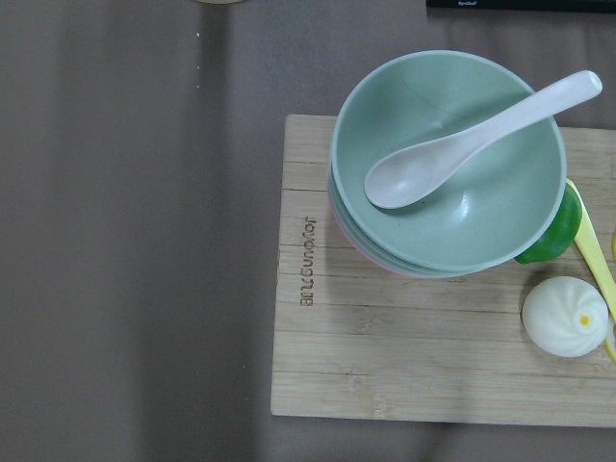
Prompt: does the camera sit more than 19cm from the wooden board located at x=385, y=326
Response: yes

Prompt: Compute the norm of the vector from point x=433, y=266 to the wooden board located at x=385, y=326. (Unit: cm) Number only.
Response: 12.1

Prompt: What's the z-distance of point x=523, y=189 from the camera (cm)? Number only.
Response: 28.1

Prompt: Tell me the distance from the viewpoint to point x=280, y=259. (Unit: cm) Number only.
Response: 35.4

